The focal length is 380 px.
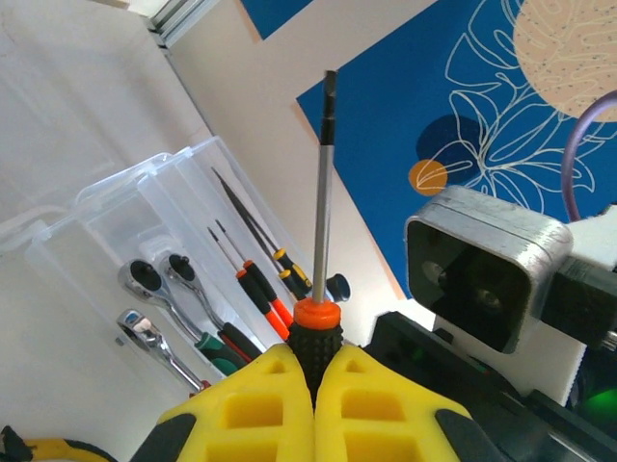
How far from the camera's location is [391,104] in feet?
2.021

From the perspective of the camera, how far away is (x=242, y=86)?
0.679 m

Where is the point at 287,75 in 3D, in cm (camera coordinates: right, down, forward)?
(-3.7, -26.7, 65.1)

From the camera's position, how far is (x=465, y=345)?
0.497 ft

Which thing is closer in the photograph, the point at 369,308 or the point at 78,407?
the point at 78,407

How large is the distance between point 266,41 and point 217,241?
1.452ft

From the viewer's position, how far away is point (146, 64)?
21.96 inches

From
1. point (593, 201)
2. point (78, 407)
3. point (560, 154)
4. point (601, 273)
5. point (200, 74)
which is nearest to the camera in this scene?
point (601, 273)

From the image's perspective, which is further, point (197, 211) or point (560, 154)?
point (560, 154)

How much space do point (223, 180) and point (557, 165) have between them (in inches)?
19.59

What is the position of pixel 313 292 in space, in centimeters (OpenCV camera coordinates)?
(0.1, 1.5, 9.2)

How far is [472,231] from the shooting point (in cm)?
10.9

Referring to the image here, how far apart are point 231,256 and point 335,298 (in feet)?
0.711

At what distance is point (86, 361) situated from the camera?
315 mm

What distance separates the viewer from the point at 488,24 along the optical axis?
54.3cm

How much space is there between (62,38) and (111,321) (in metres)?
0.375

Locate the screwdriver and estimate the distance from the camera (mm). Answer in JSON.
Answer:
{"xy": [323, 192], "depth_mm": 92}

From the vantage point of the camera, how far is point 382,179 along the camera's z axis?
0.657 metres
